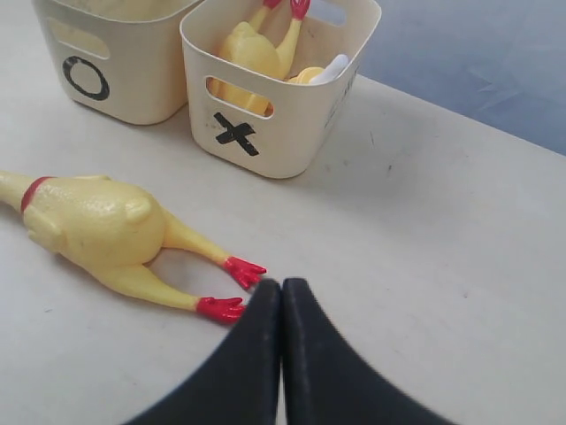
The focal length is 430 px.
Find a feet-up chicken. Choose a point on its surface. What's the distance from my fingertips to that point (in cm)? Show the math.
Where the fingertips would meet: at (279, 310), depth: about 12.0 cm
Feet-up chicken: at (103, 223), depth: about 36.9 cm
Ahead = object depth - fingertip depth = 36.9 - 12.0 = 24.9 cm
Right of the fingertips: about -15.0 cm
Down from the fingertips: about -0.7 cm
Straight-line distance = sqrt(ahead^2 + right^2 + down^2) = sqrt(24.9^2 + (-15.0)^2 + (-0.7)^2) = 29.1 cm
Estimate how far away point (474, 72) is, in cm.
74.8
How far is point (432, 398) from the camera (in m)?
0.376
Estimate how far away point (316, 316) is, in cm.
9.4
